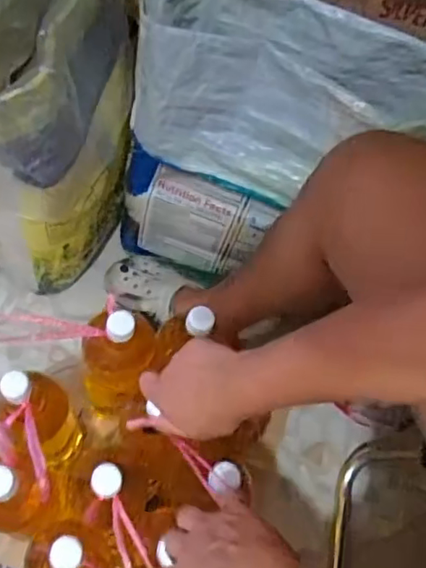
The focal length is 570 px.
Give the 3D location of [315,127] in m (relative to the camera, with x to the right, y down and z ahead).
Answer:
(0.117, -0.182, 0.699)

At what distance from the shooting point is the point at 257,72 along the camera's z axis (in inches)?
26.88

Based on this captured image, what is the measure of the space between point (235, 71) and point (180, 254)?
325 mm

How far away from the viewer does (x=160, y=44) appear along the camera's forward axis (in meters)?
0.639

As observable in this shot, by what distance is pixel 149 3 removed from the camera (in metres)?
0.671

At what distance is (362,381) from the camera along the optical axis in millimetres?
397

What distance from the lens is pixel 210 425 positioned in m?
0.525

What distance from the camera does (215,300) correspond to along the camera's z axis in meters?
0.805

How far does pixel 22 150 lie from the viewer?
23.56 inches

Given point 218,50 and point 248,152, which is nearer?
point 218,50

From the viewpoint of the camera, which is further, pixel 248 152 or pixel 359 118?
pixel 248 152

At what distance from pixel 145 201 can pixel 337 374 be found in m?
0.501

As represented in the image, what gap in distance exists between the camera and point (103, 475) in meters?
0.546

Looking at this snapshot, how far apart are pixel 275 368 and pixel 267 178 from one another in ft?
1.141

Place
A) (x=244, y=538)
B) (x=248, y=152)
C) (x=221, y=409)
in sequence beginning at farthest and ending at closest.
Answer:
(x=248, y=152)
(x=221, y=409)
(x=244, y=538)

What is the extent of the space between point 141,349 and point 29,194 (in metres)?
0.232

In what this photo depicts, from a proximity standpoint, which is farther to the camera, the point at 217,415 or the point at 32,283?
the point at 32,283

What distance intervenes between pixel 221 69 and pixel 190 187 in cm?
17.9

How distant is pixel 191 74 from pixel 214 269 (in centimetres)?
33.3

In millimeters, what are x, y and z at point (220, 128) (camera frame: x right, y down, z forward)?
(7, -194, 735)

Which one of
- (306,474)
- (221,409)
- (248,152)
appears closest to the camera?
(221,409)

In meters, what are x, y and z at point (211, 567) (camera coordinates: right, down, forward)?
(-0.001, 0.191, 0.380)

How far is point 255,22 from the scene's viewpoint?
72.2 centimetres
